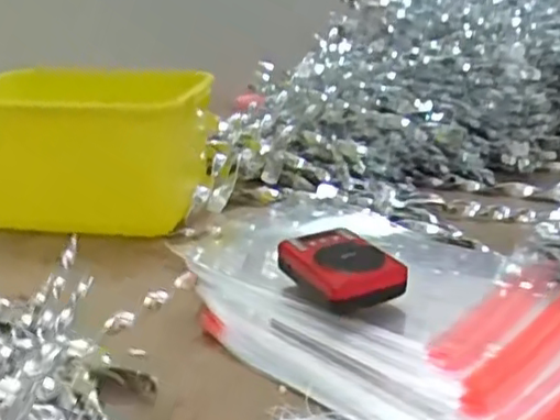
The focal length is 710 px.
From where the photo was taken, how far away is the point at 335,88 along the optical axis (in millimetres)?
1114

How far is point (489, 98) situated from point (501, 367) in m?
0.691

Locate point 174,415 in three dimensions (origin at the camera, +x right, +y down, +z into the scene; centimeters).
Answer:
(-8.6, 16.7, 58.1)

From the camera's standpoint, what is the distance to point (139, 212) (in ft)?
3.309

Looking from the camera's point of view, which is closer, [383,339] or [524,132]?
[383,339]

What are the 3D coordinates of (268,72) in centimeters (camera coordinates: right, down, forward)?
(-1.9, -23.7, 122.4)

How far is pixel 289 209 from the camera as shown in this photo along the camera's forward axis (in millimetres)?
1021

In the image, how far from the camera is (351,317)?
0.695m

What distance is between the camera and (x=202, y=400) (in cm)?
59.8

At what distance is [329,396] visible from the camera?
591mm

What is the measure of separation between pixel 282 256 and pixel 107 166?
0.291 m

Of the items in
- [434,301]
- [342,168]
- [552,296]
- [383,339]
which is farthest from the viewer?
[342,168]

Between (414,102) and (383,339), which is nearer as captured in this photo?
(383,339)

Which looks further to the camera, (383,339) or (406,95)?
(406,95)

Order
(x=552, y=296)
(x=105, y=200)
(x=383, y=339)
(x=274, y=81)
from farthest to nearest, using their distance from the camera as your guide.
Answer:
(x=274, y=81) → (x=105, y=200) → (x=552, y=296) → (x=383, y=339)

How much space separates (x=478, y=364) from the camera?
0.601 m

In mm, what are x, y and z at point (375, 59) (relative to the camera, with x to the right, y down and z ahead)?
(157, -247, 1167)

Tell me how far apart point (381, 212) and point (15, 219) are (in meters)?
0.510

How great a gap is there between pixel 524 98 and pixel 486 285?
0.532 m

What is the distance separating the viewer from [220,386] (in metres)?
0.621

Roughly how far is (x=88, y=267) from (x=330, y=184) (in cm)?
39.1

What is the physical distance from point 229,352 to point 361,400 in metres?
0.152

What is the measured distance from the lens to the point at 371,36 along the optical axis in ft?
4.327
